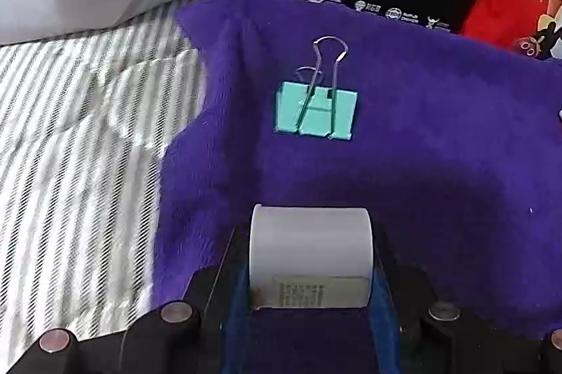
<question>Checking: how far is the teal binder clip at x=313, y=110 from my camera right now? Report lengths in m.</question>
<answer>Roughly 0.217 meters</answer>
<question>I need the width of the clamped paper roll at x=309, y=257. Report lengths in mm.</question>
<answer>Roughly 31 millimeters</answer>
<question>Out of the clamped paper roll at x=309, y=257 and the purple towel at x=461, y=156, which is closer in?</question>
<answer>The clamped paper roll</answer>
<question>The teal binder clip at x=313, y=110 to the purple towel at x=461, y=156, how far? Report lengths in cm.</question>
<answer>Roughly 10.0 centimeters</answer>
